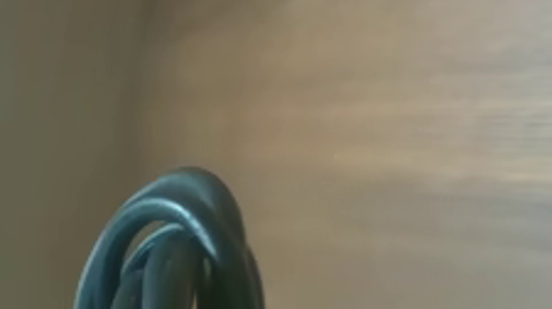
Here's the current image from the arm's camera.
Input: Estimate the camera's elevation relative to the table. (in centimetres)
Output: 22.9 centimeters
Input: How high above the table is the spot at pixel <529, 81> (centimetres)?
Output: 0.0 centimeters
